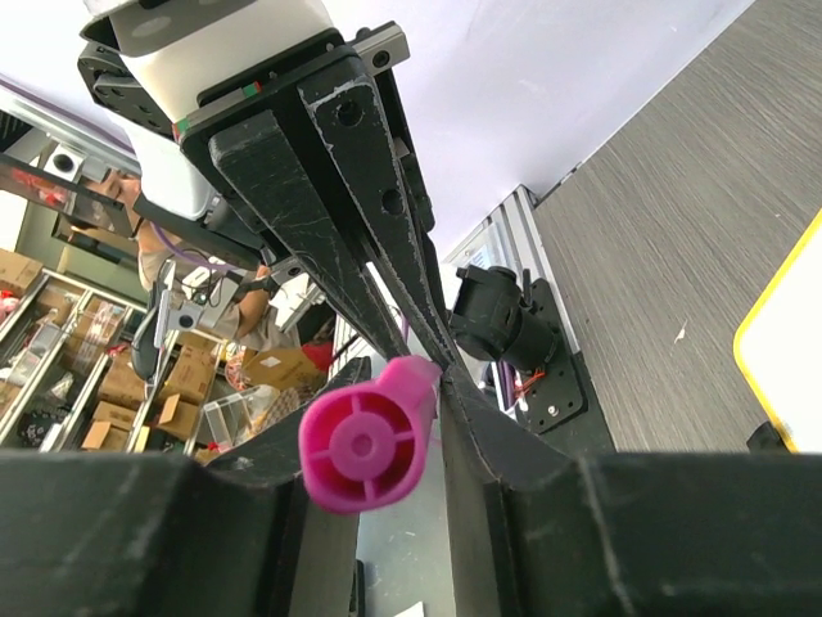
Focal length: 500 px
Q1. Which horizontal direction does the magenta marker seen at (366, 431) take toward the whiteboard seen at (777, 343) in this image, right or left?
Options: left | right
A1. right

Q2. does moving the whiteboard seen at (777, 343) to the magenta marker seen at (366, 431) mean bringing it closer to the camera or farther from the camera?
Options: farther | closer
A2. closer

